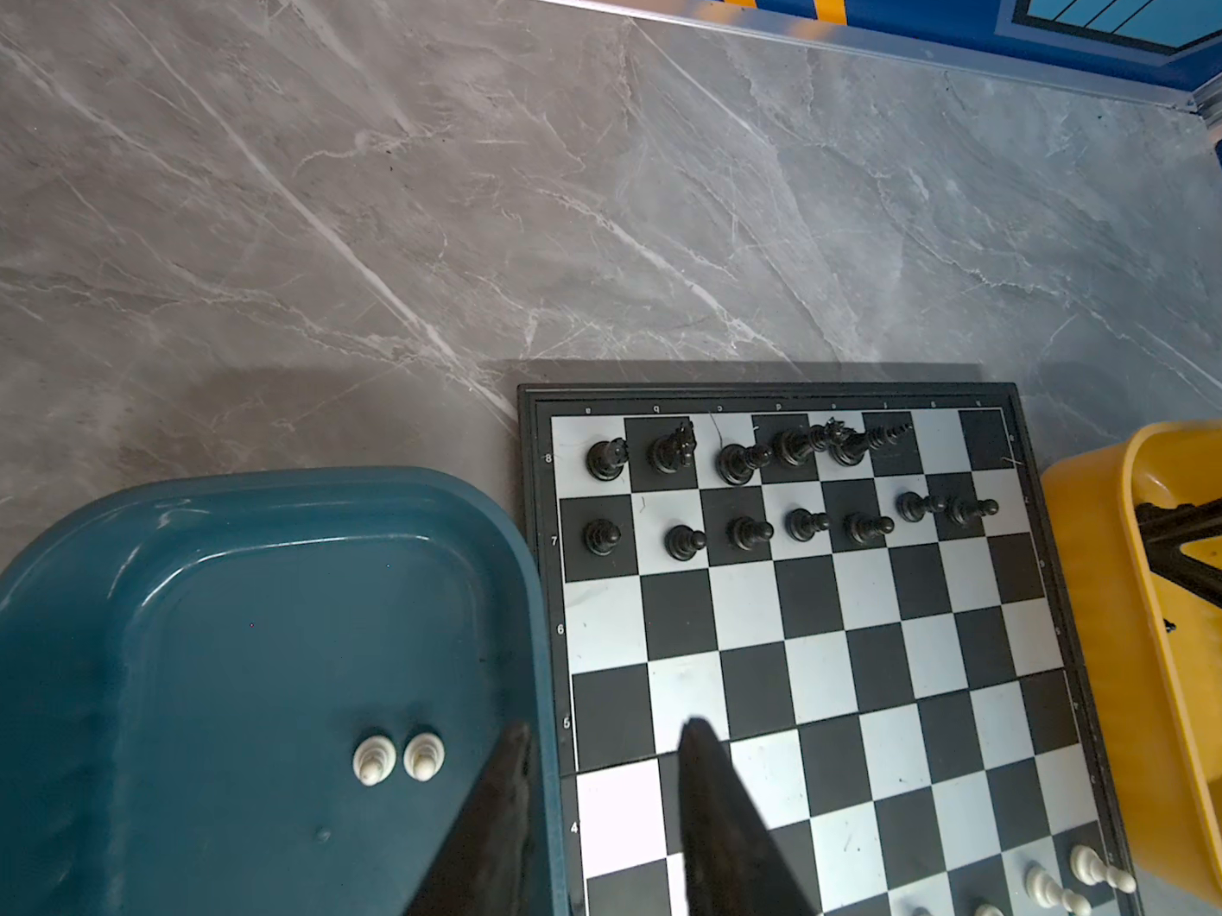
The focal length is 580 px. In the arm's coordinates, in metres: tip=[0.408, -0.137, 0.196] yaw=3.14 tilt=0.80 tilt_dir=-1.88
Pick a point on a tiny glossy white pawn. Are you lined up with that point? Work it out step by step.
Tiny glossy white pawn: pixel (424, 754)
Going straight down, the gripper lands at: (484, 663)
Gap right in the picture: about -0.023 m
Gap up in the picture: about -0.031 m
Picture right, in the arm's axes = (cos(yaw), sin(yaw)) = (cos(3.14), sin(3.14)) = (-1.000, 0.002)
Picture up, in the arm's axes = (-sin(yaw), cos(yaw)) = (-0.002, -1.000)
Move = gap right * picture right + gap up * picture up = -0.023 * (-1.000, 0.002) + (-0.031) * (-0.002, -1.000) = (0.023, 0.031) m
Goal = tip + move = (0.408, -0.137) + (0.023, 0.031) = (0.431, -0.106) m
Distance to move = sqrt(0.023^2 + 0.031^2) = 0.039 m
Lined up (within 0.02 m)? 0.039 >= 0.02, so no
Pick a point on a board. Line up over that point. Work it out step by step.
Board: pixel (879, 672)
Going straight down, the gripper lands at: (484, 663)
Gap right in the picture: about 0.196 m
Gap up in the picture: about -0.010 m
Picture right, in the arm's axes = (cos(yaw), sin(yaw)) = (cos(3.14), sin(3.14)) = (-1.000, 0.002)
Picture up, in the arm's axes = (-sin(yaw), cos(yaw)) = (-0.002, -1.000)
Move = gap right * picture right + gap up * picture up = 0.196 * (-1.000, 0.002) + (-0.010) * (-0.002, -1.000) = (-0.196, 0.010) m
Goal = tip + move = (0.408, -0.137) + (-0.196, 0.010) = (0.212, -0.127) m
Distance to move = sqrt((-0.196)^2 + 0.010^2) = 0.196 m
Lined up already (within 0.02 m)? 0.196 >= 0.02, so no
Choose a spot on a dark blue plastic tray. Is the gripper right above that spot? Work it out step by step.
Dark blue plastic tray: pixel (228, 621)
Going straight down, the gripper lands at: (484, 663)
Gap right in the picture: about -0.101 m
Gap up in the picture: about 0.018 m
Picture right, in the arm's axes = (cos(yaw), sin(yaw)) = (cos(3.14), sin(3.14)) = (-1.000, 0.002)
Picture up, in the arm's axes = (-sin(yaw), cos(yaw)) = (-0.002, -1.000)
Move = gap right * picture right + gap up * picture up = -0.101 * (-1.000, 0.002) + 0.018 * (-0.002, -1.000) = (0.101, -0.018) m
Goal = tip + move = (0.408, -0.137) + (0.101, -0.018) = (0.509, -0.155) m
Distance to move = sqrt(0.101^2 + (-0.018)^2) = 0.103 m
Lined up (within 0.02 m)? 0.103 >= 0.02, so no
